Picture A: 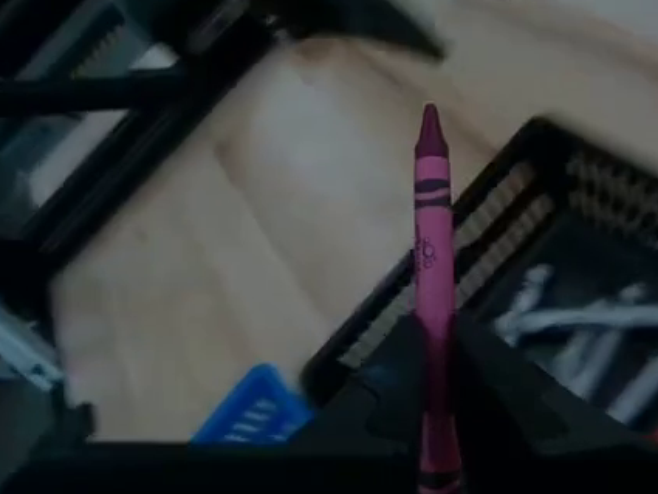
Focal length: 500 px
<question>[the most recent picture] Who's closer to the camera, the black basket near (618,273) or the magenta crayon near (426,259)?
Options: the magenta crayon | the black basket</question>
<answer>the magenta crayon</answer>
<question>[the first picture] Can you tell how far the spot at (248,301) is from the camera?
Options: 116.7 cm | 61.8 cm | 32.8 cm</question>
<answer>32.8 cm</answer>
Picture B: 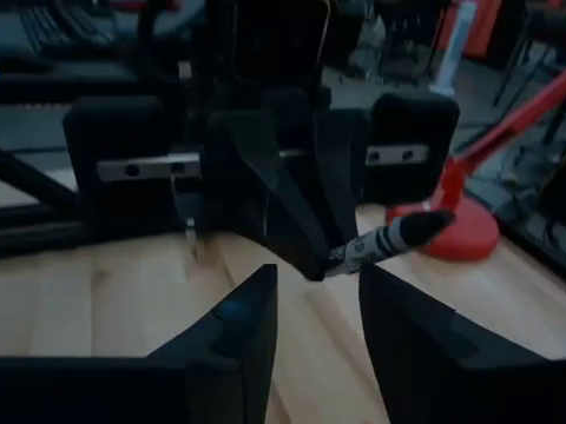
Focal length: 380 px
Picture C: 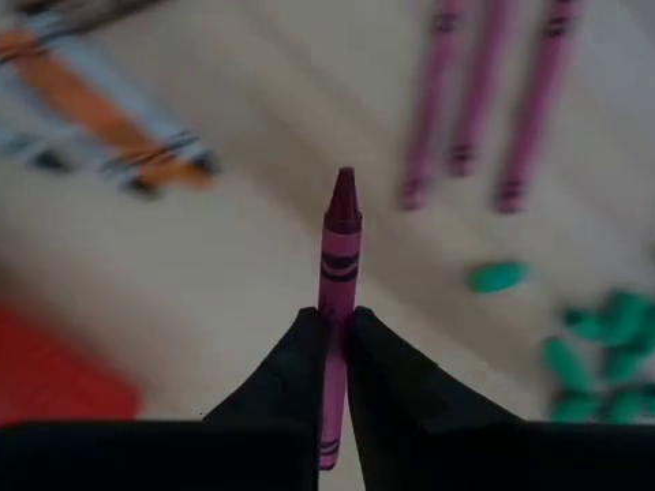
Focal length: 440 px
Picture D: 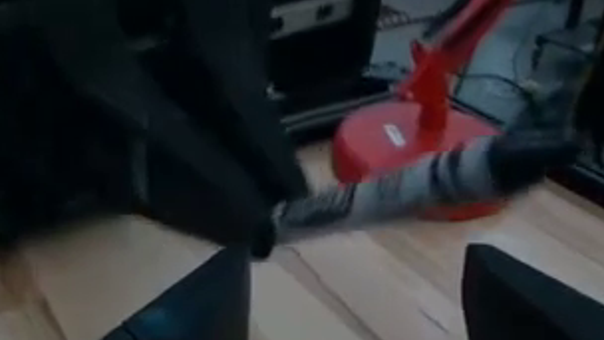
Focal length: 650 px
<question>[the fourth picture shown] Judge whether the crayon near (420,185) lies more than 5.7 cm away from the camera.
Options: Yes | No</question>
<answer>Yes</answer>
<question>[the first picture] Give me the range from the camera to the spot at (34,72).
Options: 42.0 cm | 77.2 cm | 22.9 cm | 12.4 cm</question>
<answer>77.2 cm</answer>
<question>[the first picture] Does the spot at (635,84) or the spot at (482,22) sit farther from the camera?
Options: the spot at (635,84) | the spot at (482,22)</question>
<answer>the spot at (482,22)</answer>
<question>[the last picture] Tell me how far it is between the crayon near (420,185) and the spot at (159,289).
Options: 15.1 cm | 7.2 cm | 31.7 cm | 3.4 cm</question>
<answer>31.7 cm</answer>
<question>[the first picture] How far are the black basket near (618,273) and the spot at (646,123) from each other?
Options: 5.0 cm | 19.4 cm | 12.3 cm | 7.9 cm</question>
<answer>7.9 cm</answer>
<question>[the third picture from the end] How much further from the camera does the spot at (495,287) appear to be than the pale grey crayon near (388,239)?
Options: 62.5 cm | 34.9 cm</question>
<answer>34.9 cm</answer>
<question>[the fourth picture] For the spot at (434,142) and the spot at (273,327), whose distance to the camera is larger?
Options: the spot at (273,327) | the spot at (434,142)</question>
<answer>the spot at (434,142)</answer>
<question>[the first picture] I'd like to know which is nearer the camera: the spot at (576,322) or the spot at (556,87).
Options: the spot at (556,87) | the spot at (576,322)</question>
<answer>the spot at (576,322)</answer>
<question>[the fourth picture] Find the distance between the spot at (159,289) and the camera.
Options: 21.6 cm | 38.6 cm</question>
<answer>38.6 cm</answer>
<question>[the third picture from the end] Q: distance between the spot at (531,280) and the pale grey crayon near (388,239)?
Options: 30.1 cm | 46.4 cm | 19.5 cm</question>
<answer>46.4 cm</answer>
